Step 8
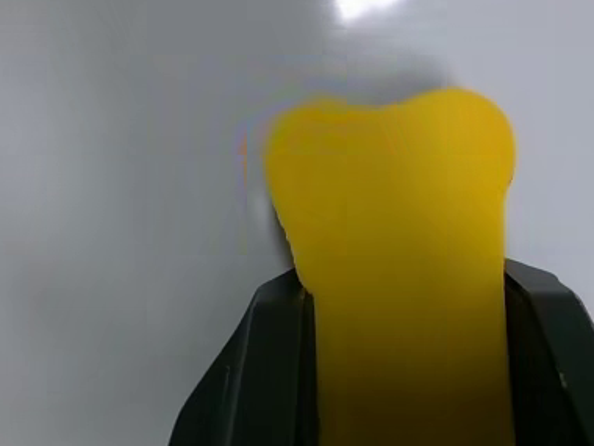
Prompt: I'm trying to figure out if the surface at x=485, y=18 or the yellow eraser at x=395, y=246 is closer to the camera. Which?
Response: The yellow eraser at x=395, y=246.

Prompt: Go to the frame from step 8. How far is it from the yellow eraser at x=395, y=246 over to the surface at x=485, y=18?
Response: 4.8cm.

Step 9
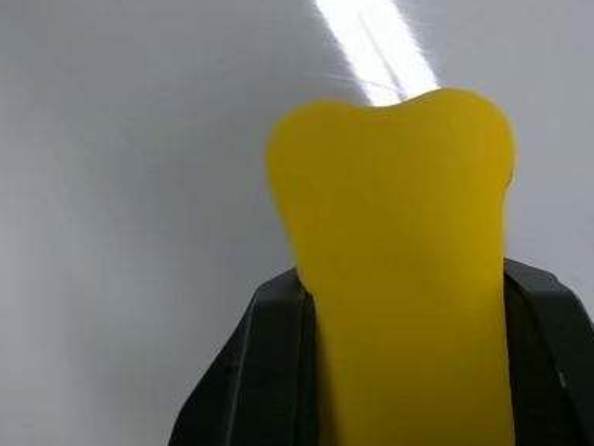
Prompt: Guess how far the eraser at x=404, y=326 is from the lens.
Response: 7.9cm.

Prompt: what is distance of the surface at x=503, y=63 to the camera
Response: 13.4cm.

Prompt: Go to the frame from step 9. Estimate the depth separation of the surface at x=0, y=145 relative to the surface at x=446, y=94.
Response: 6.1cm.

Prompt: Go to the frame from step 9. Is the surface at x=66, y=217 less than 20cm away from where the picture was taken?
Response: Yes.

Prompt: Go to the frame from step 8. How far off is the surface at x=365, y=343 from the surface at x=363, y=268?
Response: 1.0cm.

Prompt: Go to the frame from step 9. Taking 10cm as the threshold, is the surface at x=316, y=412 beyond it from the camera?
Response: No.

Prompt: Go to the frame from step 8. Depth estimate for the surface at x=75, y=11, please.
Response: 10.3cm.

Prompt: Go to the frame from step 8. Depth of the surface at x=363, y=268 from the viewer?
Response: 8.1cm.

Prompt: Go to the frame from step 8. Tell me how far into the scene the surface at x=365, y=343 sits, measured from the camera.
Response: 8.0cm.

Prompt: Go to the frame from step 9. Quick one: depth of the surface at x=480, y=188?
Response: 8.3cm.

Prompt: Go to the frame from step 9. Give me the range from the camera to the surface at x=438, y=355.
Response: 7.8cm.

